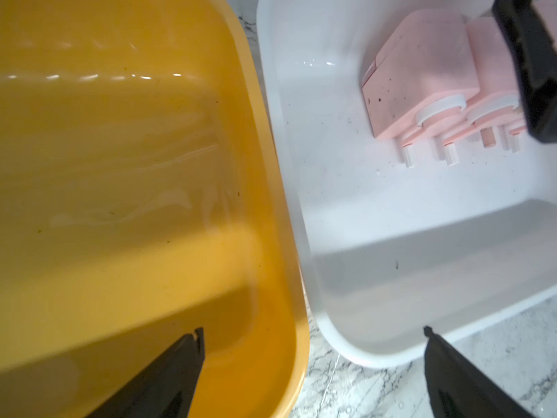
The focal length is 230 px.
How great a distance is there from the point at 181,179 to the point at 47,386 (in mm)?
143

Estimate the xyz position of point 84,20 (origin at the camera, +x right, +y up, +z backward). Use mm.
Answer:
(-112, 103, -154)

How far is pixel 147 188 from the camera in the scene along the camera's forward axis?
0.182m

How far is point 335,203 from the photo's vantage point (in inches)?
8.14

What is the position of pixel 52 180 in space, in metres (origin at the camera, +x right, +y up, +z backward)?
(-0.146, 0.017, -0.173)

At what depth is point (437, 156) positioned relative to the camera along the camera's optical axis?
0.232m

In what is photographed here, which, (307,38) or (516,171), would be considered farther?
(516,171)

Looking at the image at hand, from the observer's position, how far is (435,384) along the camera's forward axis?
7.8cm

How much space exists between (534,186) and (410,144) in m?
0.191

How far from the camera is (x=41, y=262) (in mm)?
167

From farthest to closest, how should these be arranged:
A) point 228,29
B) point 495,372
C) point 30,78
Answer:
point 495,372 > point 30,78 > point 228,29

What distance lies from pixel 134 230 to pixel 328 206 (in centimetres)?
14.8

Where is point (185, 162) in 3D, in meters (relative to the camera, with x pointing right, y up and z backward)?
(-0.069, 0.033, -0.188)

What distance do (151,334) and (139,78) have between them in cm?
17.2

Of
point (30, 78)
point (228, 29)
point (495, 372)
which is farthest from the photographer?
point (495, 372)

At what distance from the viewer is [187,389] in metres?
0.090

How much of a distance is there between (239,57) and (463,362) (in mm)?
161

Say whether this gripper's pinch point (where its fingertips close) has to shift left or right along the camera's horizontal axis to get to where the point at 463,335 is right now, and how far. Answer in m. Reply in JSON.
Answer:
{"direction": "right", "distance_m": 0.112}

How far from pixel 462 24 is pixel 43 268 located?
324 mm

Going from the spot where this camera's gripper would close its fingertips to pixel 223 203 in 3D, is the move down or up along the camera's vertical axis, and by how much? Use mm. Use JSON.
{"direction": "up", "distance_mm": 55}

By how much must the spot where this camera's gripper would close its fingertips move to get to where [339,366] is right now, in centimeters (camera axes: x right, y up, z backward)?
(4.2, -7.6, -10.1)

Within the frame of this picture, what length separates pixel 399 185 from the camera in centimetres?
22.1

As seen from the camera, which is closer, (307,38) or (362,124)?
(307,38)

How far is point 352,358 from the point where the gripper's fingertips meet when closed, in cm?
5.3

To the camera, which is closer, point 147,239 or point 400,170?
point 147,239

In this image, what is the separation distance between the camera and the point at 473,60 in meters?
0.158

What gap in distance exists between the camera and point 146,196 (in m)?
0.181
